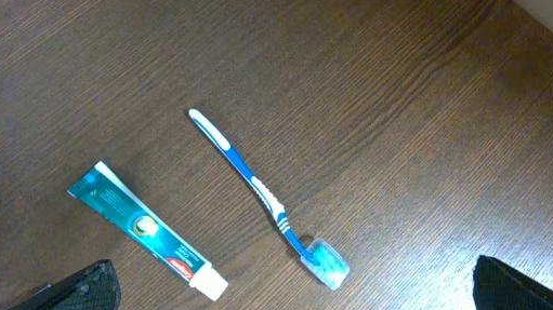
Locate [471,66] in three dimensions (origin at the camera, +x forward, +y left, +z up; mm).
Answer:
(333, -189, 86)

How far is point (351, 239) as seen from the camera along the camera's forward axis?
0.289 m

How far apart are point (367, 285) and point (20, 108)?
1.085 ft

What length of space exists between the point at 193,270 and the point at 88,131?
0.501 ft

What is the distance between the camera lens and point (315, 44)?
33.3 centimetres

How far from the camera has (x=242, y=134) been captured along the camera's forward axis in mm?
308

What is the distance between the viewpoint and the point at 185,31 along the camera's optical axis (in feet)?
1.089

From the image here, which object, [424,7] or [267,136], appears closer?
[267,136]

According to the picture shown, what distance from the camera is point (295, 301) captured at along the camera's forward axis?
276 mm

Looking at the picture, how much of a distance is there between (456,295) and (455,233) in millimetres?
49

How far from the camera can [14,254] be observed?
0.911ft

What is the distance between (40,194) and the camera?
11.41 inches

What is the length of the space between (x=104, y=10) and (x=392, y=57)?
0.279 metres

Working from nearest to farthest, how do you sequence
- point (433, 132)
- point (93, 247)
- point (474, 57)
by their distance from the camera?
point (93, 247) → point (433, 132) → point (474, 57)

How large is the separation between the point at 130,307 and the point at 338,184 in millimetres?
191

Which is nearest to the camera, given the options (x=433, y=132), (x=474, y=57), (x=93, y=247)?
(x=93, y=247)

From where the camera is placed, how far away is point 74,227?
28.4 centimetres

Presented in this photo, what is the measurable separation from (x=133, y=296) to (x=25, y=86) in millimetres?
207

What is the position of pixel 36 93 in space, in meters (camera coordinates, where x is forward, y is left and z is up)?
(0.312, 0.211, 0.054)

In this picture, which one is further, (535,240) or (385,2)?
(385,2)

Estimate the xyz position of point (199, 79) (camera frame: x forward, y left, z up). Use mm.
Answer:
(320, 69, 69)

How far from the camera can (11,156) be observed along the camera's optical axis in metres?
0.297

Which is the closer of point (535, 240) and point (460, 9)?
point (535, 240)
